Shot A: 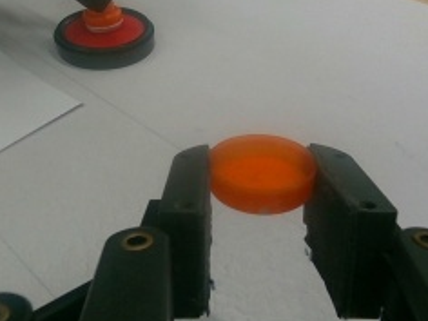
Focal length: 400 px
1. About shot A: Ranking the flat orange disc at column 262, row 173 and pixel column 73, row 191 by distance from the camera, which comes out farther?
pixel column 73, row 191
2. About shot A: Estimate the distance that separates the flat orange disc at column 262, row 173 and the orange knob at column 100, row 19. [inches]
approx. 9.0 inches
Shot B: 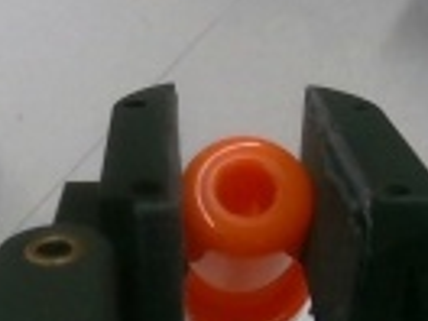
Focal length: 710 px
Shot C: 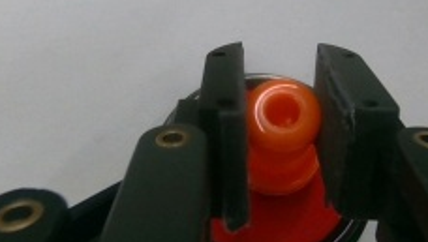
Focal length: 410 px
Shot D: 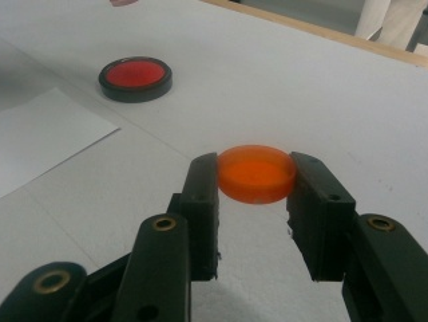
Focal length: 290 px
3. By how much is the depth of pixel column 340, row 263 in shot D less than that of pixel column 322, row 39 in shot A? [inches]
9.1 inches
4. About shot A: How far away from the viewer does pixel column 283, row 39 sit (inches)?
approx. 11.9 inches
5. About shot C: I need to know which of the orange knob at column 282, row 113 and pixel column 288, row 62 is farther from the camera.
pixel column 288, row 62
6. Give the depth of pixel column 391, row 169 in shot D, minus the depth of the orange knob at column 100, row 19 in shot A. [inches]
-2.3 inches
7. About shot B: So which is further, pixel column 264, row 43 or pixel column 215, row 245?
pixel column 264, row 43
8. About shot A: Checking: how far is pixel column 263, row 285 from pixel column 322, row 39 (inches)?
approx. 8.5 inches
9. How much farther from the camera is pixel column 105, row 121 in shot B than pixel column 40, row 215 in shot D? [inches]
1.6 inches
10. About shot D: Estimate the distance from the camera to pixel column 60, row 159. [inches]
approx. 8.5 inches
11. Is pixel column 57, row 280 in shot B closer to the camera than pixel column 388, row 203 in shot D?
yes
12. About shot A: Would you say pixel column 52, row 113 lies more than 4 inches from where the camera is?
yes
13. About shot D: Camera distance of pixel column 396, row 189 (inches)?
approx. 7.7 inches
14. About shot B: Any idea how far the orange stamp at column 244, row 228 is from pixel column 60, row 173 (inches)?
approx. 4.8 inches
